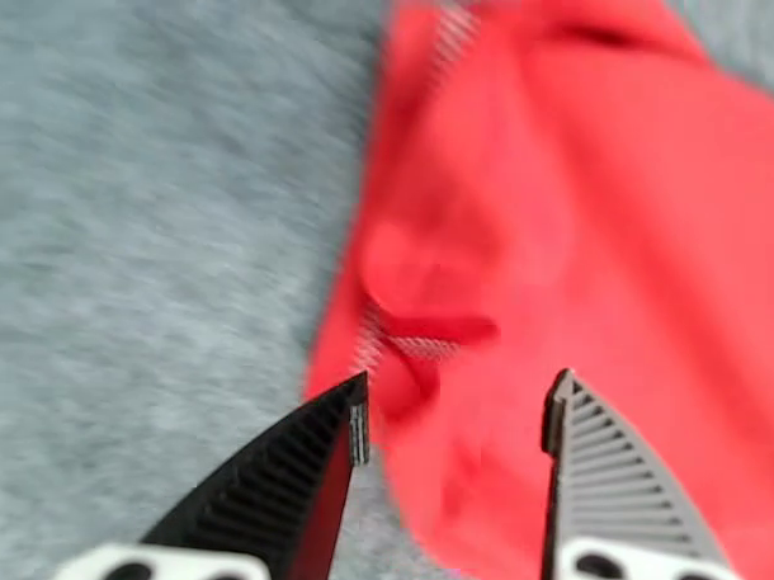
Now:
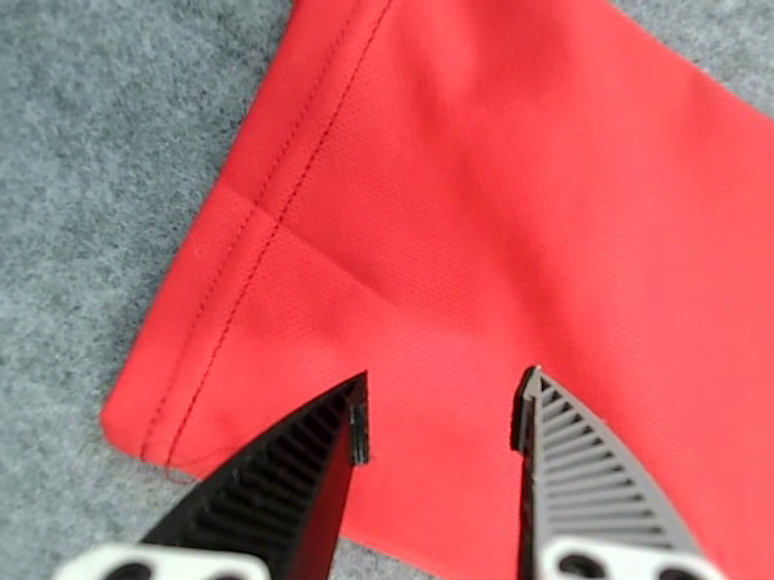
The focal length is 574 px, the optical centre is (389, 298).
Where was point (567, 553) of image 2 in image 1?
on the gripper
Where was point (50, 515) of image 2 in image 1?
hidden
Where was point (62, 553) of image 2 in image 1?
hidden
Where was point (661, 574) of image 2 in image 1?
on the gripper
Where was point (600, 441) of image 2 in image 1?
on the gripper
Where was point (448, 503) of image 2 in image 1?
hidden
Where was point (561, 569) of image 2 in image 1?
on the gripper
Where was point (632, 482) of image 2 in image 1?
on the gripper
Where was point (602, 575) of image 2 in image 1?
on the gripper
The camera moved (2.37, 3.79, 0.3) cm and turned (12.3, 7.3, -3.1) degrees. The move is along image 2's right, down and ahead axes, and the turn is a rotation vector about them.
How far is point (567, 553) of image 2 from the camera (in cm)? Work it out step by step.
Match in image 1: it moves with the camera, so can't triangulate
Depth by eye ~ 7.3 cm
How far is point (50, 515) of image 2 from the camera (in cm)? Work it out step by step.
Match in image 1: hidden, so can't triangulate
Depth by eye ~ 14.9 cm
